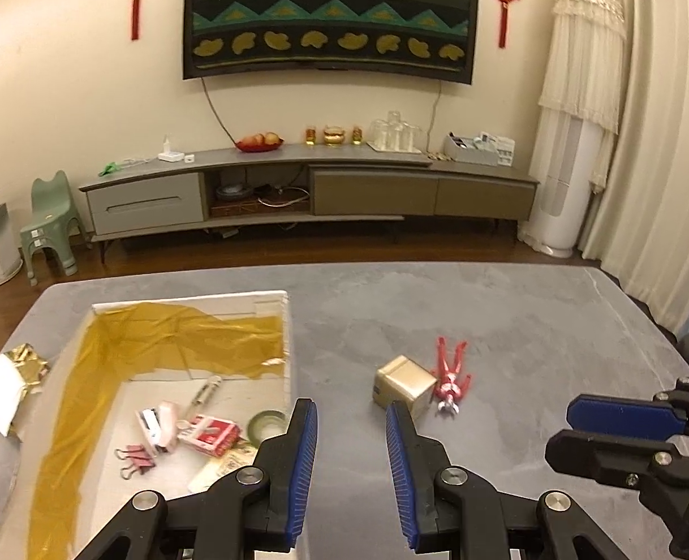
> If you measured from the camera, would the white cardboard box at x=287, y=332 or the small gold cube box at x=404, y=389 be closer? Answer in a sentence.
Between the white cardboard box at x=287, y=332 and the small gold cube box at x=404, y=389, the one more in the foreground is the white cardboard box.
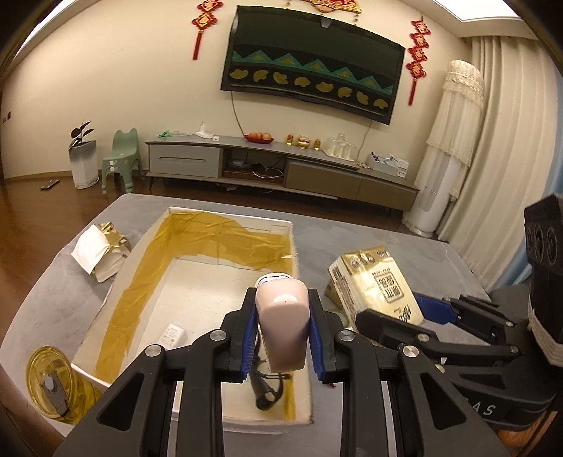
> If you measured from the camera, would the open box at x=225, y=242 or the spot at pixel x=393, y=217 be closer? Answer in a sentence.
Between the open box at x=225, y=242 and the spot at pixel x=393, y=217, the one more in the foreground is the open box at x=225, y=242.
